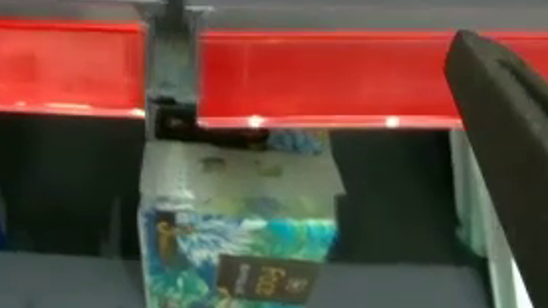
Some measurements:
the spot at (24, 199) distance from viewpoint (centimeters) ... 64.5
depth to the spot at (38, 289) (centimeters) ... 60.1
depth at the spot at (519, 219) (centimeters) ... 10.9
